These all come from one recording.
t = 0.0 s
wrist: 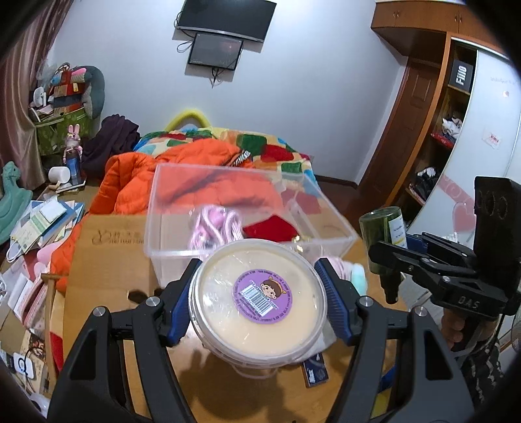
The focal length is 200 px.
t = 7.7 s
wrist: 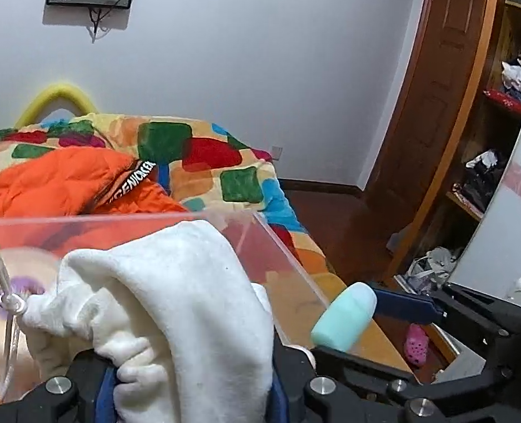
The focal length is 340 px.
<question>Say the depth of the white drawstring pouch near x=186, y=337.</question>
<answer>Roughly 79 millimeters.</answer>
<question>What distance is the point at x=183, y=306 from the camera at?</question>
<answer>Roughly 81 millimeters.</answer>
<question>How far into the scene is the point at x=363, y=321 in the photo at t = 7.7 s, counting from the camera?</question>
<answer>Roughly 173 millimeters.</answer>
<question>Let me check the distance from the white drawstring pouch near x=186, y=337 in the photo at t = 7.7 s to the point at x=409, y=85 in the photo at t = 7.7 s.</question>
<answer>Roughly 2502 millimeters.</answer>
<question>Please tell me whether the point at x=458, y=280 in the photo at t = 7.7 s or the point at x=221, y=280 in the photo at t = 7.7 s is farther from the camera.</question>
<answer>The point at x=458, y=280 in the photo at t = 7.7 s.</answer>
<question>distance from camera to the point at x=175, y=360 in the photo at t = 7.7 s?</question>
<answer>Roughly 78 millimeters.</answer>
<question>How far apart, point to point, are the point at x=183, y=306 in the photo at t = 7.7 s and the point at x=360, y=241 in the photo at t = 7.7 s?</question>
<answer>Roughly 2060 millimeters.</answer>
